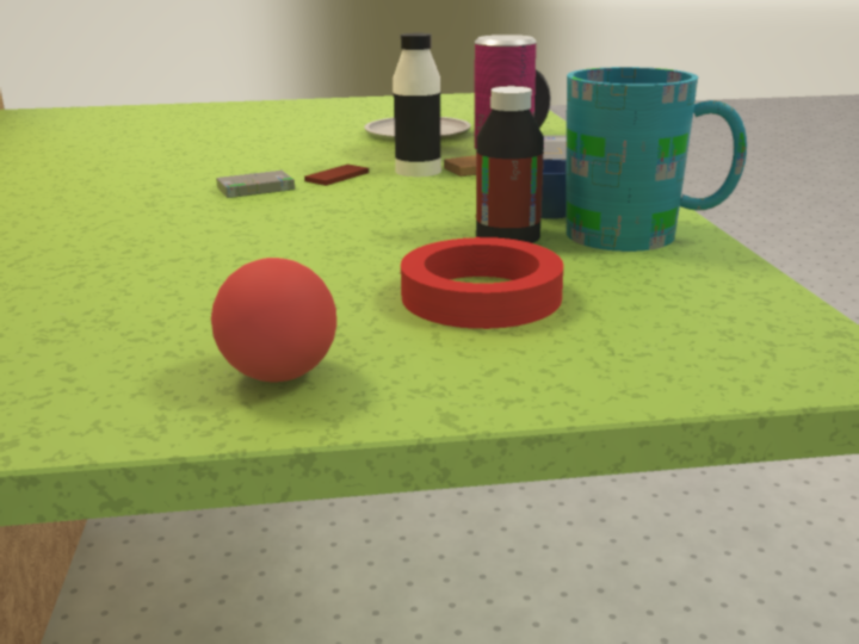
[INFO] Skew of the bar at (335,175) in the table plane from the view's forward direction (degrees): 38 degrees
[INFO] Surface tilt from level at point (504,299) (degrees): 90 degrees
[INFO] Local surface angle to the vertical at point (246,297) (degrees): 41 degrees
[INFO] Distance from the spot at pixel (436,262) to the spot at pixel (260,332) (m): 0.19 m
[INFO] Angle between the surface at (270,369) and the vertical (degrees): 28 degrees
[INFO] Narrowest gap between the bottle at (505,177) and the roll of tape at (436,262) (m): 0.05 m
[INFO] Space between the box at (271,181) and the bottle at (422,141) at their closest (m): 0.11 m
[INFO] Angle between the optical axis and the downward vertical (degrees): 67 degrees
